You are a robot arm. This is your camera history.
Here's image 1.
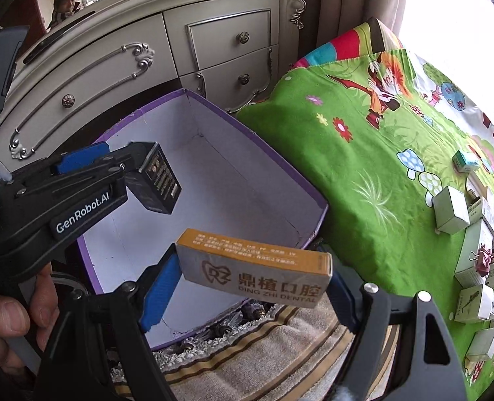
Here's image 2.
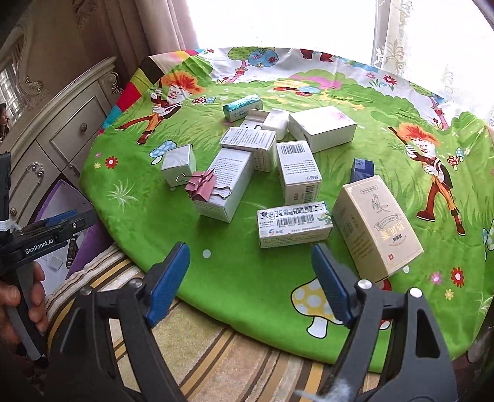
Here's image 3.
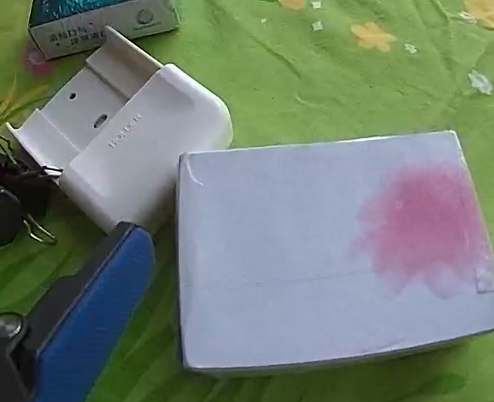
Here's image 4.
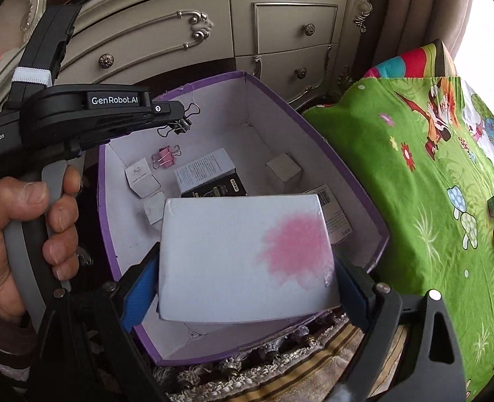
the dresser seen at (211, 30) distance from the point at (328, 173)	0.296 m
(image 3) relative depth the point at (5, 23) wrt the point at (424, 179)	0.095 m
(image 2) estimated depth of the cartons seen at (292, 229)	0.179 m
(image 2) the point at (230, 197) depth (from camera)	0.202 m
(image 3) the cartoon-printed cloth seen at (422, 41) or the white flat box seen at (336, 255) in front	the white flat box
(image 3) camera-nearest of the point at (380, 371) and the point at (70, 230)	the point at (380, 371)
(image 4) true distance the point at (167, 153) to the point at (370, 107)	0.306 m
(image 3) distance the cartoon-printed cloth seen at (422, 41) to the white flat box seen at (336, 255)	0.124 m
